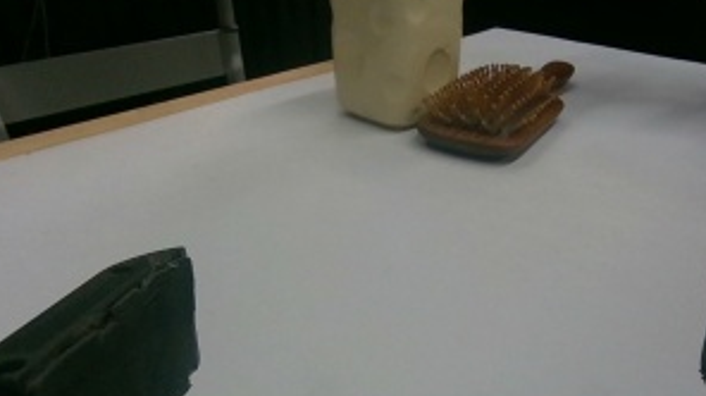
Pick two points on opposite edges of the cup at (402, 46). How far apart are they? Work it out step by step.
True size ≈ 9.6 cm
Opposite edges: (335, 46), (459, 46)
Size in the image = 459 - 335 = 124 px
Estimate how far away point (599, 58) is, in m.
0.597
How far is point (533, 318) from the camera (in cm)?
22.7
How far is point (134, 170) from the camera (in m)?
0.346
